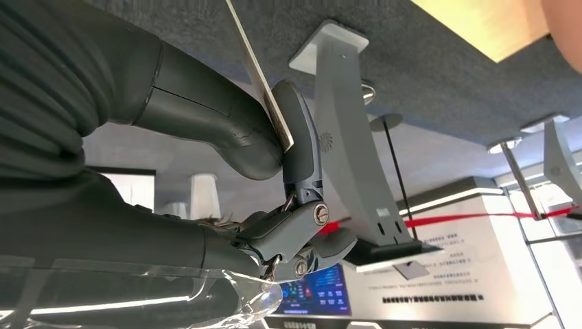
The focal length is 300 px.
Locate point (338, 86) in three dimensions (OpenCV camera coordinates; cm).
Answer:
(19.0, -32.2, 115.2)

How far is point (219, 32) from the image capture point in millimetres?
1140

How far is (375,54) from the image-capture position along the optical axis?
132.5 cm

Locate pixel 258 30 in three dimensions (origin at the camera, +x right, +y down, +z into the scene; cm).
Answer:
(-12.3, -53.7, 114.4)

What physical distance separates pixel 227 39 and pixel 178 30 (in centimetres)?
18.4

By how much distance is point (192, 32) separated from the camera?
3.707 feet

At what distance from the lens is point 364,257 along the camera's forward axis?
0.813 meters

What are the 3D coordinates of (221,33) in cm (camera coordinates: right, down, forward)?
(-26.9, -52.7, 115.0)

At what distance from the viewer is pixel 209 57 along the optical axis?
49.90 inches

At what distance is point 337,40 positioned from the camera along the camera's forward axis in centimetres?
120.0

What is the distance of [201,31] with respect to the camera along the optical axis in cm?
112.9

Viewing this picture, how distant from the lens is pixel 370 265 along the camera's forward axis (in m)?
0.793

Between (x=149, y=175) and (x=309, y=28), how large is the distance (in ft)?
5.317

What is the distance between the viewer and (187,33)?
1133 mm
